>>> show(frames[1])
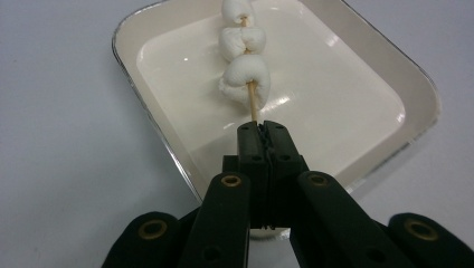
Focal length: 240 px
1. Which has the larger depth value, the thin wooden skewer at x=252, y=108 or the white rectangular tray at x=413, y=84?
That would be the white rectangular tray.
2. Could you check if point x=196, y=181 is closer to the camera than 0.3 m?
Yes
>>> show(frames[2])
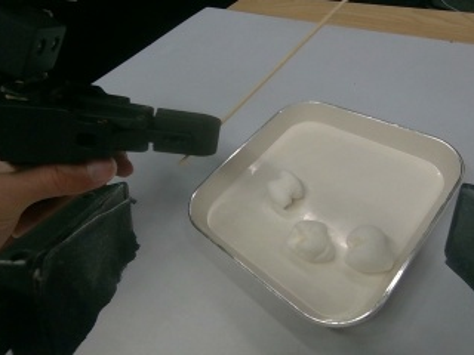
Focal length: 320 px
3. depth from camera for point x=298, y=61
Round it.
Looks like 0.36 m.
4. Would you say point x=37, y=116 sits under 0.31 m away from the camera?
Yes
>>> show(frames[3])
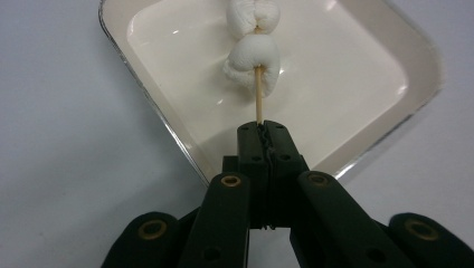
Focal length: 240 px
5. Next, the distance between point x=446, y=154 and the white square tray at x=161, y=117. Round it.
~0.16 m
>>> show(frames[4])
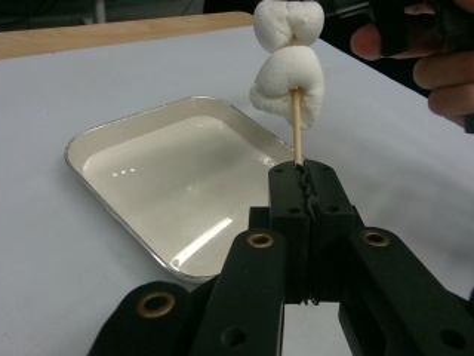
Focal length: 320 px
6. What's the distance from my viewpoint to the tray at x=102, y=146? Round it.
Approximately 0.26 m.
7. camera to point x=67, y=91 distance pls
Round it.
That's 0.31 m.
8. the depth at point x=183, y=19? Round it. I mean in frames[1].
0.16 m.
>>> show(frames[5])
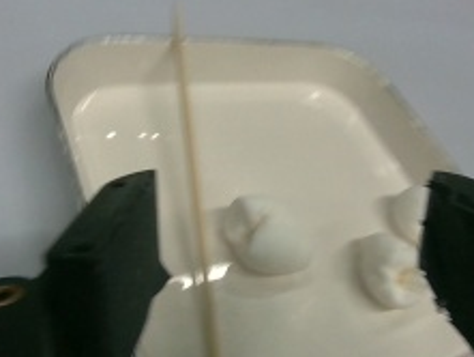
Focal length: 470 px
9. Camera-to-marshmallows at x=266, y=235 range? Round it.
Roughly 0.14 m from the viewpoint.
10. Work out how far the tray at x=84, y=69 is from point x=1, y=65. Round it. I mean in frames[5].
That's roughly 0.03 m.
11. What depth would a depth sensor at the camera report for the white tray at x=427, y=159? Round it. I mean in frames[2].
Roughly 0.22 m from the viewpoint.
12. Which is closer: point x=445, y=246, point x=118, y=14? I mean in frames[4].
Point x=445, y=246 is closer to the camera.
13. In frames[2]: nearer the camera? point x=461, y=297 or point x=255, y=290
The nearer one is point x=461, y=297.
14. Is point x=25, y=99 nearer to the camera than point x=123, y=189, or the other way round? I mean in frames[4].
point x=123, y=189
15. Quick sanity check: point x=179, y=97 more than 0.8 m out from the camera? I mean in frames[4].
No
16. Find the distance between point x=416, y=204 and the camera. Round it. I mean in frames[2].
It's about 0.20 m away.
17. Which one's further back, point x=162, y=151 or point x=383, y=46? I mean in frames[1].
Point x=383, y=46 is further.
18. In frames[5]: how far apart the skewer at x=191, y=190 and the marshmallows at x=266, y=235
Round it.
Around 0.03 m.
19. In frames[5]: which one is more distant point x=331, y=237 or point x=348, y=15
Point x=348, y=15.
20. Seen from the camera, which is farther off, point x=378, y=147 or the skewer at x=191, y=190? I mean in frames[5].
Point x=378, y=147 is further.
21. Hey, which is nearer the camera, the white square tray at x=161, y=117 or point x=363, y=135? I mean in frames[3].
The white square tray at x=161, y=117, I think.
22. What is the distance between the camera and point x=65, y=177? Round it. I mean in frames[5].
Close to 0.15 m.
